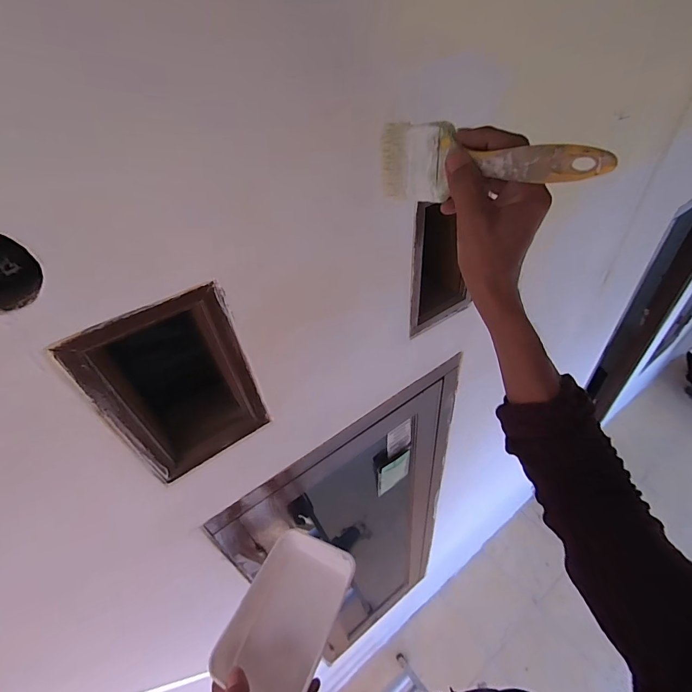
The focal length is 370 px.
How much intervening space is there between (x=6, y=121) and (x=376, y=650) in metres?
2.610

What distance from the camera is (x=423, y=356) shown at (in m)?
0.701

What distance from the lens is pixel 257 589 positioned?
455 mm

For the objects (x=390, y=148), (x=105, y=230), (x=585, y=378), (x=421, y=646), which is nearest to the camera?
(x=390, y=148)

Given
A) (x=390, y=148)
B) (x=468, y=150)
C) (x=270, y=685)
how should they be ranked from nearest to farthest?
(x=468, y=150)
(x=390, y=148)
(x=270, y=685)

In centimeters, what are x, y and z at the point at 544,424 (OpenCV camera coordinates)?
(18.6, 7.3, 34.6)

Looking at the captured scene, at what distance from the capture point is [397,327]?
2.068 feet

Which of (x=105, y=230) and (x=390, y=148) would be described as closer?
(x=390, y=148)

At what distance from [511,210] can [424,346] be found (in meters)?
0.420

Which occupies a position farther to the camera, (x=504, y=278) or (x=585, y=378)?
(x=585, y=378)

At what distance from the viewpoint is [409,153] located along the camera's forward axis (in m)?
0.331

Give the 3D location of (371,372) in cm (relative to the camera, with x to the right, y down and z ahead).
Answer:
(4.6, 4.8, 66.0)

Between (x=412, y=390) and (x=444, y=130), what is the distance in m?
0.534

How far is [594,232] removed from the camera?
1168 mm

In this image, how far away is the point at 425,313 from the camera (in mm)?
640

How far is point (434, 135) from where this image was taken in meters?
0.310

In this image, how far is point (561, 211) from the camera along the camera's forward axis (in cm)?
129.4

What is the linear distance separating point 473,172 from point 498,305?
110 millimetres

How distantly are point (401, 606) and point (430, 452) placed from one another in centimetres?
176.8

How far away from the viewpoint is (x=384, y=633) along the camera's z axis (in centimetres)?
208.3

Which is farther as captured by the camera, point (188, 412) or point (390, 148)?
point (188, 412)

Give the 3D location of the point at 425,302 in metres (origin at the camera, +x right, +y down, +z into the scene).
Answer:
(0.135, -0.074, 0.629)

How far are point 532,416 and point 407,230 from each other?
0.293 m
